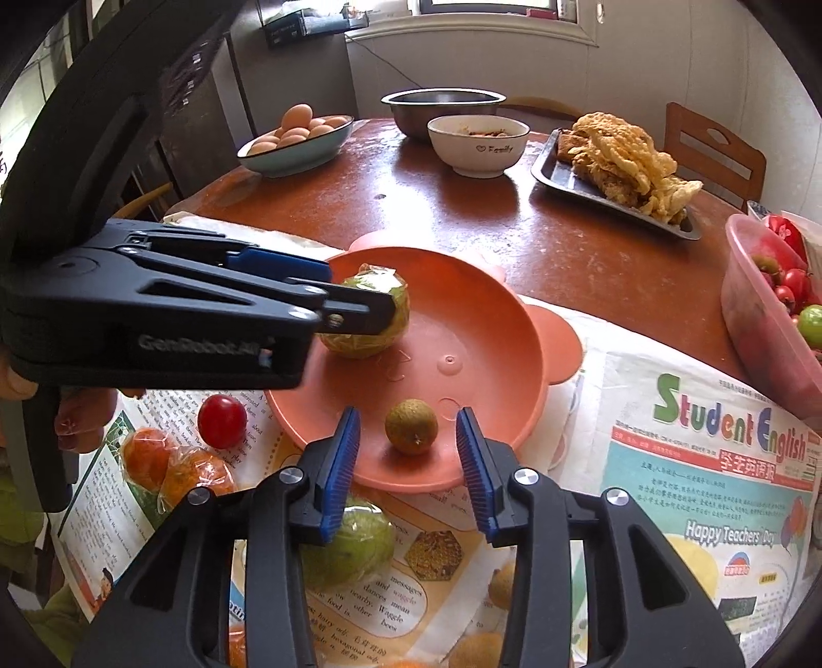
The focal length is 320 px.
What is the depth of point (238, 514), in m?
0.065
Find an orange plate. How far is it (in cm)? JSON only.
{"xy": [469, 346], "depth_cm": 17.0}
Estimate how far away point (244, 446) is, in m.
0.149
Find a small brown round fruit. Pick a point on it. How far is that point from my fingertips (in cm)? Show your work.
Where the fingertips would meet: pixel (409, 426), depth ≈ 12.9 cm
Small brown round fruit: pixel (412, 427), depth ≈ 12.8 cm
Forward = object depth - fingertip depth = 12.8 - 12.9 = -0.1 cm
Right of the fingertips ≈ 0.1 cm
Down from the fingertips ≈ 0.0 cm
Straight-line distance = √(forward² + right² + down²) = √((-0.1)² + 0.1² + 0.0²) = 0.1 cm
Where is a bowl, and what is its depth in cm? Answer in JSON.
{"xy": [412, 107], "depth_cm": 33.6}
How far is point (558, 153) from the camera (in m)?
0.344
